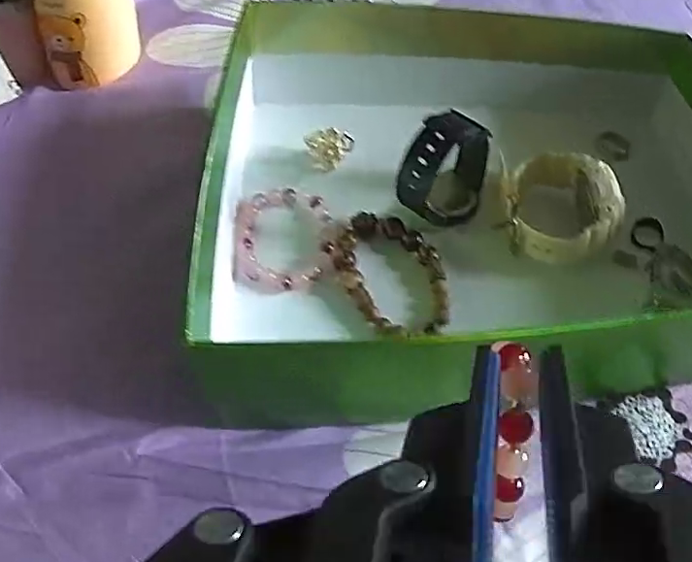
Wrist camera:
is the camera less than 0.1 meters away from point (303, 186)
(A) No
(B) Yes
(A) No
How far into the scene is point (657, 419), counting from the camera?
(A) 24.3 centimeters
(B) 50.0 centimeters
(A) 24.3 centimeters
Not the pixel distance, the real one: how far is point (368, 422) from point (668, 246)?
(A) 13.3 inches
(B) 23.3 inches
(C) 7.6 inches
(C) 7.6 inches
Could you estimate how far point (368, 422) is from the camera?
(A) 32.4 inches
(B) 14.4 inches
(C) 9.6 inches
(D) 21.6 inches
(C) 9.6 inches
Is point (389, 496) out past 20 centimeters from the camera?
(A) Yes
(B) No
(B) No
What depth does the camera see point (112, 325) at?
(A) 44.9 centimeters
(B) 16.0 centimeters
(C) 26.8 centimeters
(C) 26.8 centimeters
